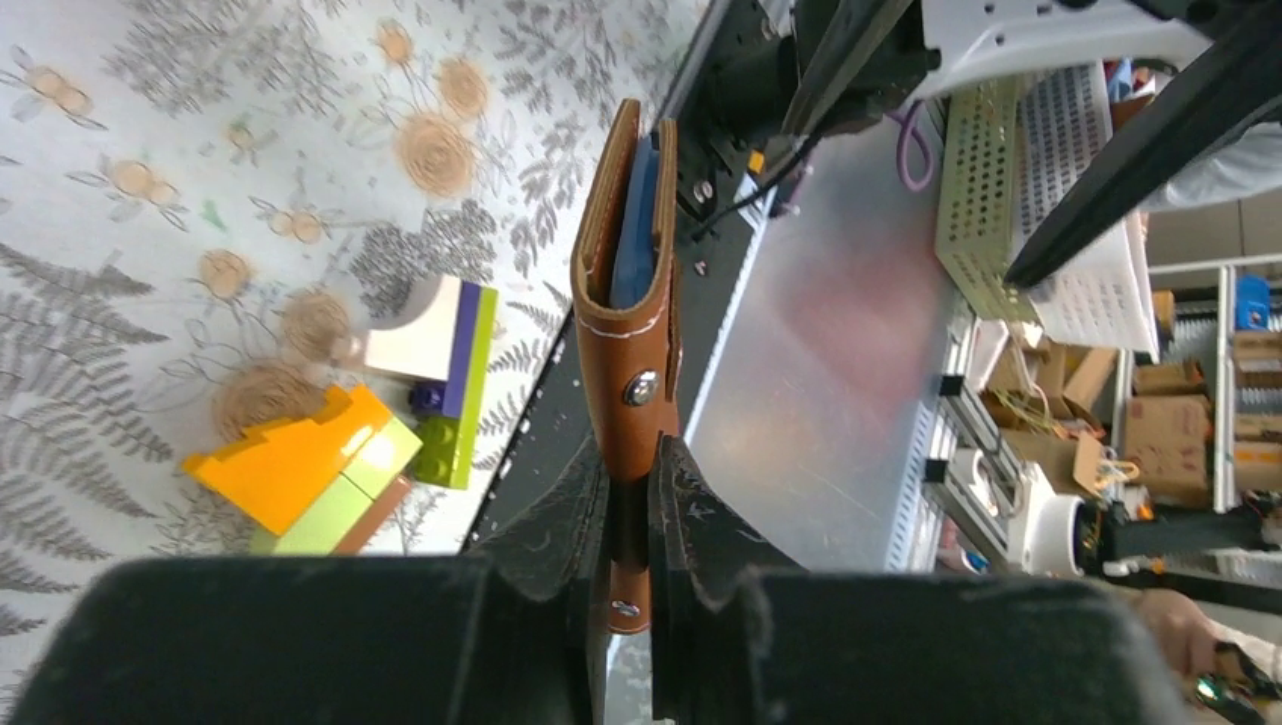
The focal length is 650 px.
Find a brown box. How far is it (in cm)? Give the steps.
Pixel: (1167, 422)
Edges: (1167, 397), (1167, 500)
Span in pixels = 500 - 397 = 103 px
Actual span ≈ 53.5 cm
Depth = focal length · actual span / span in pixels = 650 · 53.5 / 103 = 337.6 cm
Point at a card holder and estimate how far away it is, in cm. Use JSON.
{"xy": [629, 333], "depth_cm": 9.6}
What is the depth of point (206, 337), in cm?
25.5
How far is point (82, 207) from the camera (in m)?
0.230
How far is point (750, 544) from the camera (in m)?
0.084
